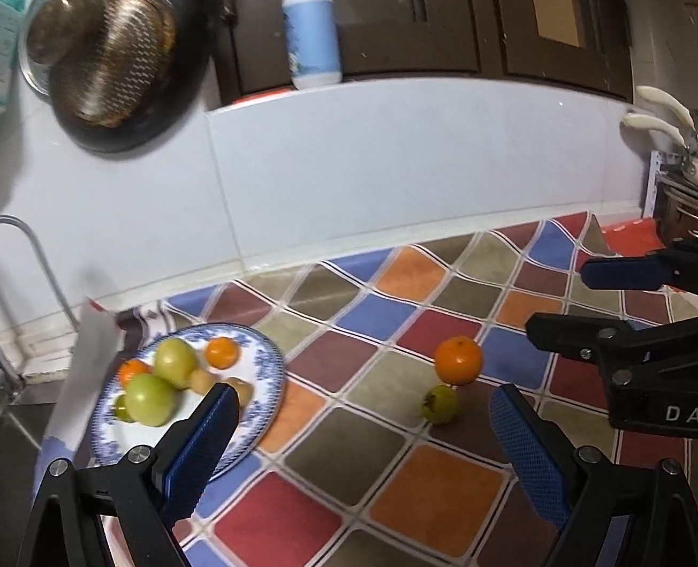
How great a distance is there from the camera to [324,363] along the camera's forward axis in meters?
0.306

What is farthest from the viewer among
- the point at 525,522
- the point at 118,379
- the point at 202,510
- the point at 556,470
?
the point at 118,379

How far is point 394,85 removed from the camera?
0.329m

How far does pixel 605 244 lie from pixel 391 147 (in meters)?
0.371

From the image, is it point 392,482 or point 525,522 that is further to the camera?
point 392,482

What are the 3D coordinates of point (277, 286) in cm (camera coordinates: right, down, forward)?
(-8.7, 0.3, 39.3)

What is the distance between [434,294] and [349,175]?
0.569 feet

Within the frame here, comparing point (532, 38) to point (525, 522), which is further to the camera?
point (532, 38)

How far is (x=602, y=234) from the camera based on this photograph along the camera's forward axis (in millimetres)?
410

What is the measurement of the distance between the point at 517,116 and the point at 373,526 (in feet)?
1.562

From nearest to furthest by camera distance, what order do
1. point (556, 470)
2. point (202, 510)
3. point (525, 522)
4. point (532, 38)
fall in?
point (556, 470) < point (525, 522) < point (202, 510) < point (532, 38)

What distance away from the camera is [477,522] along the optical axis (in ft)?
0.498

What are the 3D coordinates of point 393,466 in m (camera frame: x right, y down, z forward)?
(0.030, 0.127, 0.201)

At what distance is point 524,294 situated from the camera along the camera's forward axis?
13.78 inches

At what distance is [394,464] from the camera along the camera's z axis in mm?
203

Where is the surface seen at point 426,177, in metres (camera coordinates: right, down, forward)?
(0.096, -0.134, 0.390)

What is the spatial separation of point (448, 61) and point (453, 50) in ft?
0.069

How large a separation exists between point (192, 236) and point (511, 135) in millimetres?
437

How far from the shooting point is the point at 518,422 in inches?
3.23

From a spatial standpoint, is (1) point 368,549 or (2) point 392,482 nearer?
(1) point 368,549

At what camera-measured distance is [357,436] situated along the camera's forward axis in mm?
229

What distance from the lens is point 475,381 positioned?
25.6 cm

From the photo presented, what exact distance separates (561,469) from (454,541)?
140 millimetres
